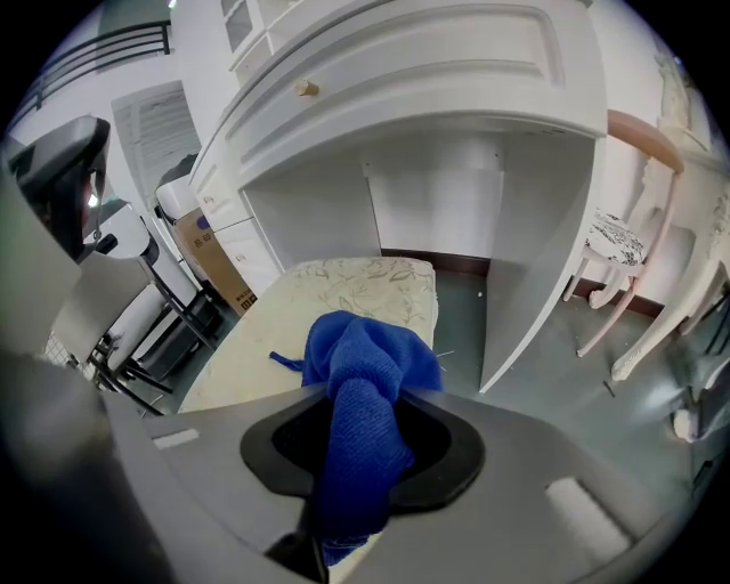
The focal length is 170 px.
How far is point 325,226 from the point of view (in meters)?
0.58

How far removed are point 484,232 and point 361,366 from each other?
82.5 cm

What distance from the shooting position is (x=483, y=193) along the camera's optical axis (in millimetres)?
544

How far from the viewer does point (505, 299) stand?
0.40 meters

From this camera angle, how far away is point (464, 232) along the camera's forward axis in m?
0.69

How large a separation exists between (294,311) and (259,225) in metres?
0.34

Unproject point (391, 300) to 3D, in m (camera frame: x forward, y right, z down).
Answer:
(0.173, 0.025, 0.004)

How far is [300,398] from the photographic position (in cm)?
7.3

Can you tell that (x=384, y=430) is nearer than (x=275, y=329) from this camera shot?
Yes

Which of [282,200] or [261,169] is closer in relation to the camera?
[261,169]

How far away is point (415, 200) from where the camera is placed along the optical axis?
70.0 centimetres

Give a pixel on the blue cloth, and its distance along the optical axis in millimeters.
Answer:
(363,387), 71 millimeters

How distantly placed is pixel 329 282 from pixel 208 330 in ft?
3.75

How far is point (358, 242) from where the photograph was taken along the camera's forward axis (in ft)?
2.56

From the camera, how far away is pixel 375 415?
6.3 centimetres

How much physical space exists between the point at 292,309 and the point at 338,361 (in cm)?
13.7

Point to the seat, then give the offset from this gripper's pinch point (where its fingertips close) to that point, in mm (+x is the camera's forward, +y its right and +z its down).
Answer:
[343, 299], offset (82, -18, -50)

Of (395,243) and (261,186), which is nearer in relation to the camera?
(261,186)

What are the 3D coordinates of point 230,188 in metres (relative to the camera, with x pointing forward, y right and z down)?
(0.316, -0.332, -0.264)
